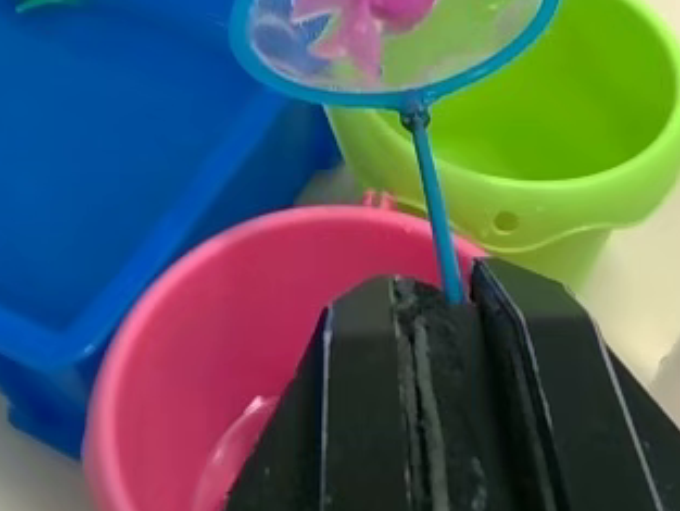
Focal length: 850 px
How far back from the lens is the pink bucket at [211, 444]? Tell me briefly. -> Measured from the camera, the pink bucket at [211, 444] is 0.24 m away.
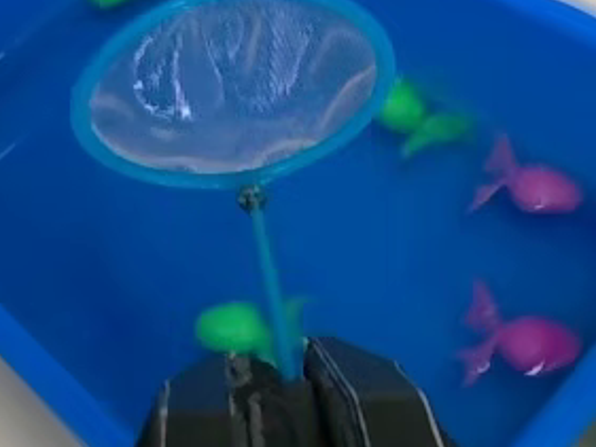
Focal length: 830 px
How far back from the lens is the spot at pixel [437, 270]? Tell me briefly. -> Measured from the camera, the spot at pixel [437, 270] is 0.26 m away.
